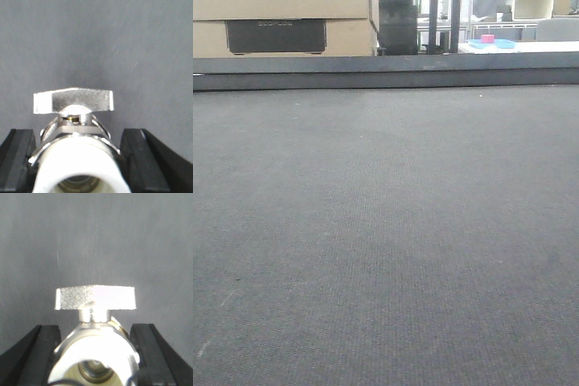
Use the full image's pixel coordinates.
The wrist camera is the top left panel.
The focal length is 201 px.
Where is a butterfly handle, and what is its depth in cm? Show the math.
Location: (73, 101)
Edge pixels: (33, 106), (113, 97)
Size in the image = √((113 - 33)² + (106 - 97)²) = 81 px
Physical size ≈ 4.8 cm
Distance = focal length × physical size / size in the image = 201 × 4.8 / 81 = 11.9 cm
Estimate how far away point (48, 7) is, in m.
0.349
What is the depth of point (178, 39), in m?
0.342
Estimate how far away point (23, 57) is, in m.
0.323
